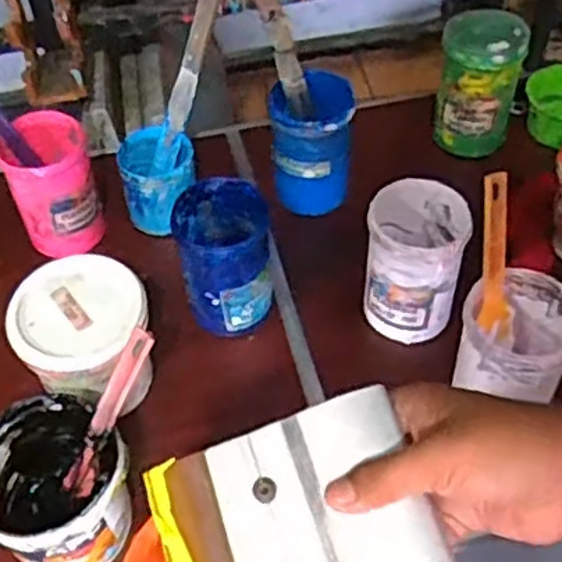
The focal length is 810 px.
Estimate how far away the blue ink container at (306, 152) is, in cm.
95.2
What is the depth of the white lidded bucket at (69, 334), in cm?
79.9
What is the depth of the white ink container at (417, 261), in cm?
83.1
